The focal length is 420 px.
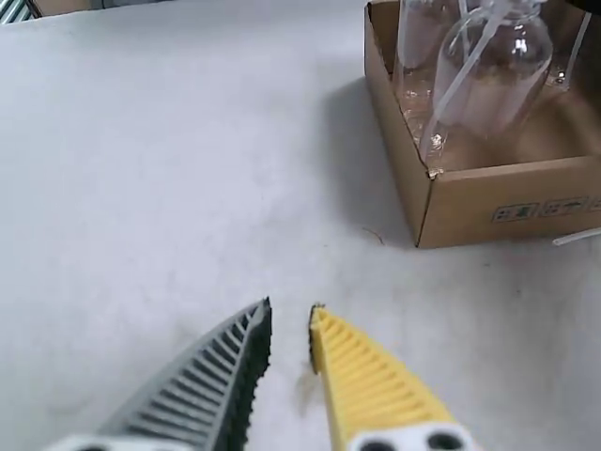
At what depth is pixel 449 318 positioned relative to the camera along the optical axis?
0.598 ft

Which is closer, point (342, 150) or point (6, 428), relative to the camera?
point (6, 428)

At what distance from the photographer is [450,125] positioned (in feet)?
0.611

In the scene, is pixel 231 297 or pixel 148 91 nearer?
pixel 231 297

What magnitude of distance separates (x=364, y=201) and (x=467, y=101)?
7.2 cm

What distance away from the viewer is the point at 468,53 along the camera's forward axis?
16.0cm

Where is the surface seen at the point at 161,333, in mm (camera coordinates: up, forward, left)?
(-48, 189, 63)

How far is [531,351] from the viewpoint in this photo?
0.171m

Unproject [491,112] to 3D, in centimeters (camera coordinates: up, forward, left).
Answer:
(4.6, 17.3, -7.7)

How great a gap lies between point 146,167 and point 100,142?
4.3 cm

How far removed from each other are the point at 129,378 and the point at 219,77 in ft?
0.685

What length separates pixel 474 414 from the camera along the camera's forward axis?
6.27 inches

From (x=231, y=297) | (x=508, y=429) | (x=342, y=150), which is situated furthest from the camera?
(x=342, y=150)

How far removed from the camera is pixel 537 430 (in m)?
0.154

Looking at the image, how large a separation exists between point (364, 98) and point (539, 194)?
133 millimetres

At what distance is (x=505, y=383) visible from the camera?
0.541 ft

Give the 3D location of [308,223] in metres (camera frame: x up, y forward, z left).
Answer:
(0.002, 0.219, -0.004)

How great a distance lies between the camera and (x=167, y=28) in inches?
13.59

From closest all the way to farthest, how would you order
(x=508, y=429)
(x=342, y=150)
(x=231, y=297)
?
(x=508, y=429)
(x=231, y=297)
(x=342, y=150)

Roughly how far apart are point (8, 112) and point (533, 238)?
33.9cm

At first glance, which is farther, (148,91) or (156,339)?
(148,91)

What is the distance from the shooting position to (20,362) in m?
0.187

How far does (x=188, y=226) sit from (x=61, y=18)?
0.277 metres
